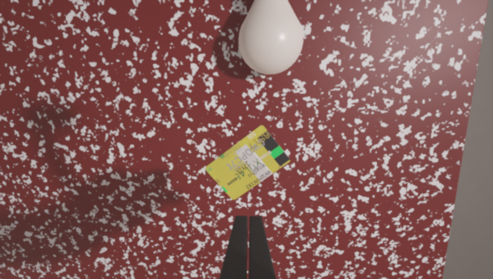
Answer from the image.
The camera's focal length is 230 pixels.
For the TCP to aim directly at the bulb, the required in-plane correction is 1.6 centimeters to the right and 9.2 centimeters up.
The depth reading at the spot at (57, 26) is 23.8 centimeters.
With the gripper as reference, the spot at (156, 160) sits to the left.
